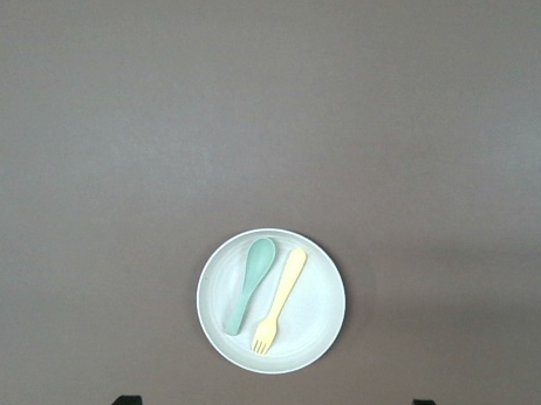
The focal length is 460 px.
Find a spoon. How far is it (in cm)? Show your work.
Pixel: (260, 256)
Endpoints: (234, 335), (266, 238)
Apparent span = √((266 - 234)² + (335 - 238)²) = 102 px
True span ≈ 14.2 cm
Distance = focal length × true span / apparent span = 460 × 14.2 / 102 = 64.0 cm
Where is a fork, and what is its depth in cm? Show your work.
Pixel: (265, 333)
Endpoints: (257, 352), (301, 249)
Apparent span = √((301 - 257)² + (352 - 249)²) = 112 px
True span ≈ 15.7 cm
Distance = focal length × true span / apparent span = 460 × 15.7 / 112 = 64.5 cm
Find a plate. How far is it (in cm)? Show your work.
Pixel: (309, 323)
Endpoints: (197, 300), (344, 300)
Apparent span = 344 - 197 = 147 px
True span ≈ 19.9 cm
Distance = focal length × true span / apparent span = 460 × 19.9 / 147 = 62.3 cm
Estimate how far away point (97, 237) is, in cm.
62.4
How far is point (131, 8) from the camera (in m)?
0.584
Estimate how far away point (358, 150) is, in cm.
59.7
